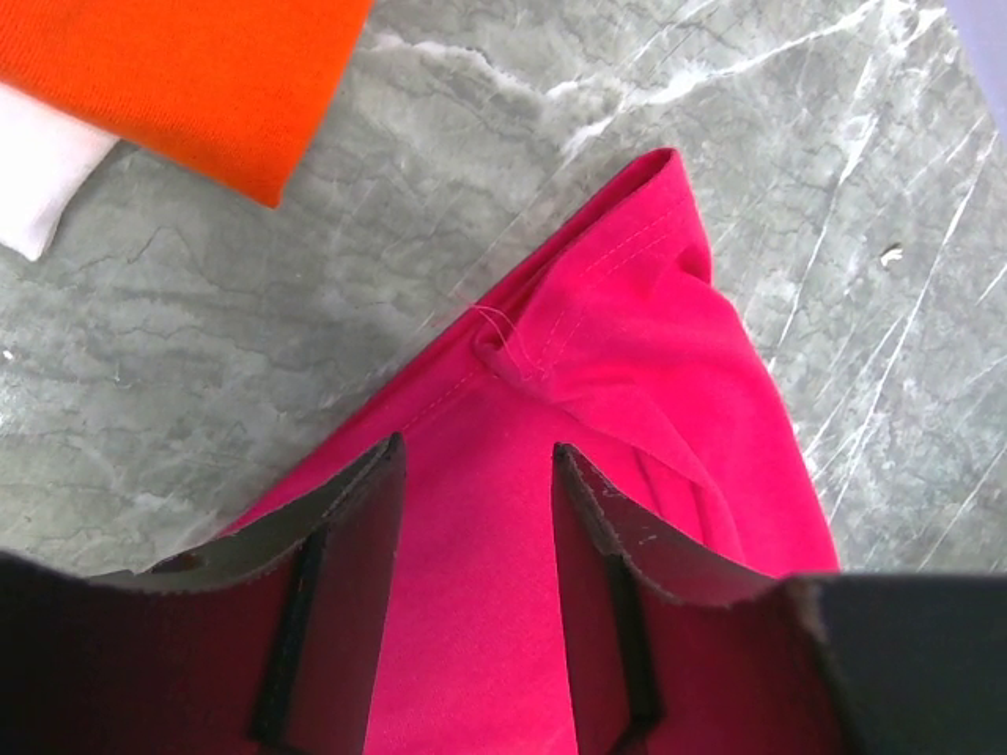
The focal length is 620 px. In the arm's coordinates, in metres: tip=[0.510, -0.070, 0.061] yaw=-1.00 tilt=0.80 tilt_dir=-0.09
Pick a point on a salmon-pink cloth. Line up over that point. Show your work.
Salmon-pink cloth: pixel (614, 354)
Spot straight below the gripper: (409, 408)
Gap right in the picture ~ 0.066 m
Gap up in the picture ~ 0.012 m
Picture right, in the arm's axes = (cos(yaw), sin(yaw)) = (cos(-1.00), sin(-1.00)) = (0.540, -0.841)
Picture up, in the arm's axes = (-sin(yaw), cos(yaw)) = (0.841, 0.540)
Move = gap right * picture right + gap up * picture up = 0.066 * (0.540, -0.841) + 0.012 * (0.841, 0.540) = (0.046, -0.049) m
Goal = tip + move = (0.510, -0.070) + (0.046, -0.049) = (0.556, -0.119) m
Distance to move = sqrt(0.046**2 + (-0.049)**2) = 0.067 m
Lined up before the move (within 0.02 m)? 0.067 >= 0.02, so no
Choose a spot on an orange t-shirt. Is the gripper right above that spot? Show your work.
Orange t-shirt: pixel (222, 85)
Spot straight below the gripper: (409, 408)
Gap right in the picture ~ -0.047 m
Gap up in the picture ~ 0.080 m
Picture right, in the arm's axes = (cos(yaw), sin(yaw)) = (cos(-1.00), sin(-1.00)) = (0.540, -0.841)
Picture up, in the arm's axes = (-sin(yaw), cos(yaw)) = (0.841, 0.540)
Move = gap right * picture right + gap up * picture up = -0.047 * (0.540, -0.841) + 0.080 * (0.841, 0.540) = (0.042, 0.083) m
Goal = tip + move = (0.510, -0.070) + (0.042, 0.083) = (0.552, 0.013) m
Distance to move = sqrt(0.042**2 + 0.083**2) = 0.093 m
Lined up (within 0.02 m)? 0.093 >= 0.02, so no
